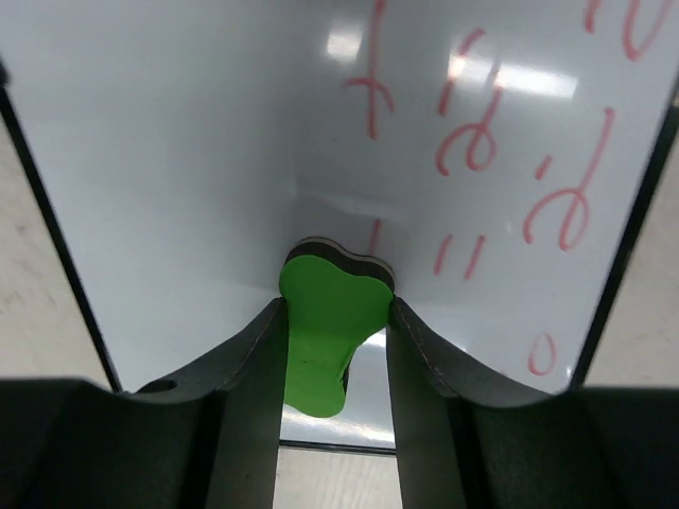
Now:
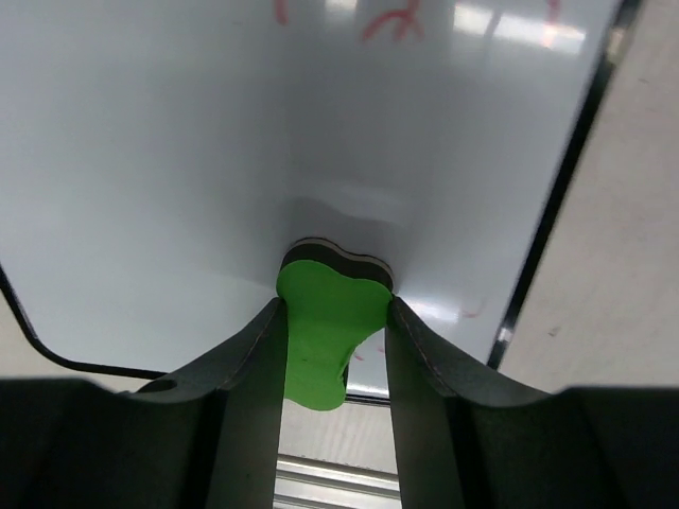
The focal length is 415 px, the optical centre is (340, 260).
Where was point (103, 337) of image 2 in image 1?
hidden
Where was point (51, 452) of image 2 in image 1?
on the gripper
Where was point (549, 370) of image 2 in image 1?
hidden
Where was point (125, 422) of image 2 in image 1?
on the gripper
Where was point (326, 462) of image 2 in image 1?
out of view
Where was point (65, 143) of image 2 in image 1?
[119, 270]
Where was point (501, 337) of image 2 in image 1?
hidden
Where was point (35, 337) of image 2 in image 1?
hidden
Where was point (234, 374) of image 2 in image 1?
on the gripper
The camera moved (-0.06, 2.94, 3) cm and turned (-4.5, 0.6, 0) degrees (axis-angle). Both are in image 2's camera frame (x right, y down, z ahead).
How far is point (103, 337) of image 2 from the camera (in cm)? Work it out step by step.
Match in image 1: hidden, so can't triangulate
Depth ≈ 18.6 cm
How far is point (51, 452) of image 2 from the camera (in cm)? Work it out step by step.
Match in image 1: it moves with the camera, so can't triangulate
Depth ≈ 3.2 cm
